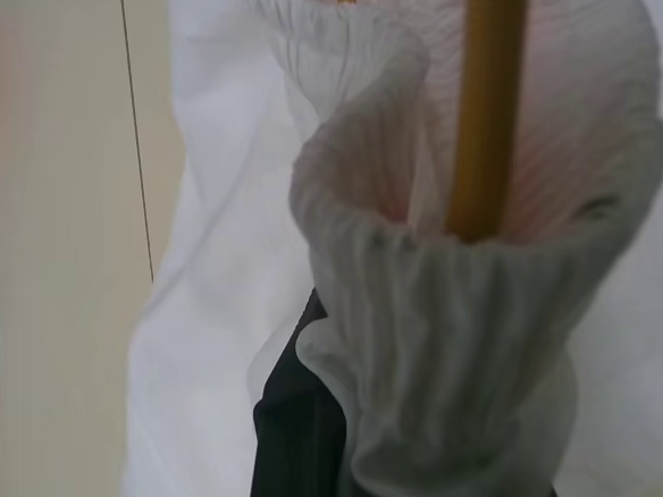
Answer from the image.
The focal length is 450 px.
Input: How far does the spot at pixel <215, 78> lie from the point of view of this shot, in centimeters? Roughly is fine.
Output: Approximately 20 centimeters
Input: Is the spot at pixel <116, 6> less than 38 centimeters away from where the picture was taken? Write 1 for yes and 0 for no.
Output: 1
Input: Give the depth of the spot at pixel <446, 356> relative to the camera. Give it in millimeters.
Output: Approximately 76 millimeters
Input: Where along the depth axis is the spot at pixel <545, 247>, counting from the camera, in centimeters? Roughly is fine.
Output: Approximately 9 centimeters
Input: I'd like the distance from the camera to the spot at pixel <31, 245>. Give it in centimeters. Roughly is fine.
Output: Approximately 33 centimeters
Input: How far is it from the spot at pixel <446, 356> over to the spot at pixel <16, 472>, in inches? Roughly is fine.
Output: Approximately 16 inches
